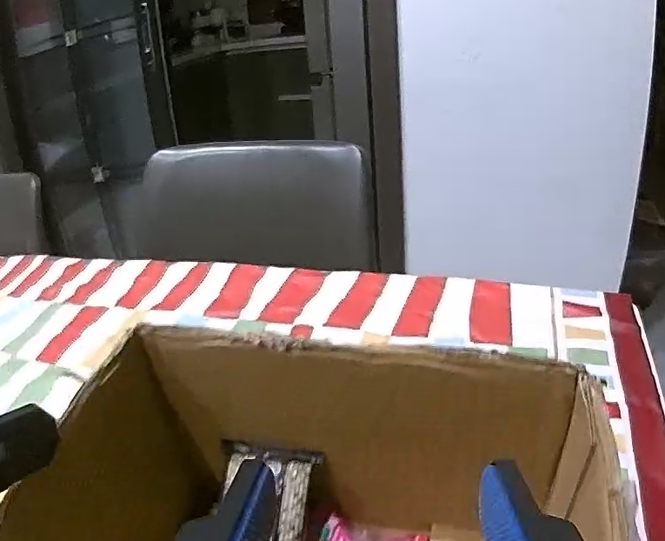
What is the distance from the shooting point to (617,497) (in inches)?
6.04

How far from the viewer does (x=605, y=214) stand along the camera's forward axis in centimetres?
121.7

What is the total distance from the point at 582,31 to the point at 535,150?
31.8cm

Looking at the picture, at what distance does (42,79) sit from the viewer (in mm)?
1667

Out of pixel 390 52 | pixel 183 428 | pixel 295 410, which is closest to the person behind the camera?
pixel 295 410

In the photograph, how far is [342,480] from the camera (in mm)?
290

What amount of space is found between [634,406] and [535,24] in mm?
971

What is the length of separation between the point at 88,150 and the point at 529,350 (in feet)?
5.751

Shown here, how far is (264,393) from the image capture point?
0.886 feet

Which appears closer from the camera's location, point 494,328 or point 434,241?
point 494,328

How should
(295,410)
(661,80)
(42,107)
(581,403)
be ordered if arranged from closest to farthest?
(581,403)
(295,410)
(42,107)
(661,80)

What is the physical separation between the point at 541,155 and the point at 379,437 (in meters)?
1.110

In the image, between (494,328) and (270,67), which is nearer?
(494,328)

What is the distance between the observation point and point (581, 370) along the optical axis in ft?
0.698

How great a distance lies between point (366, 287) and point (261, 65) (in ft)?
10.295

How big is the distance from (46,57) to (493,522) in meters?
2.029

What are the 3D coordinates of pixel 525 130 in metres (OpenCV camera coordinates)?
(0.448, -0.341, 1.184)

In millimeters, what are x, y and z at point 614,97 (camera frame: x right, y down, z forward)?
(636, -416, 1073)

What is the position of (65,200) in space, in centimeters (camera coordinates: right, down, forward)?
(-104.8, -29.4, 191.5)

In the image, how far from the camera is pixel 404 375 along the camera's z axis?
23.9 cm

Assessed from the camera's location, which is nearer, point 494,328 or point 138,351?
point 138,351

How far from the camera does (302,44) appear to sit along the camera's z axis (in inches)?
125.54

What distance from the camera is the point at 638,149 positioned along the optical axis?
3.637ft
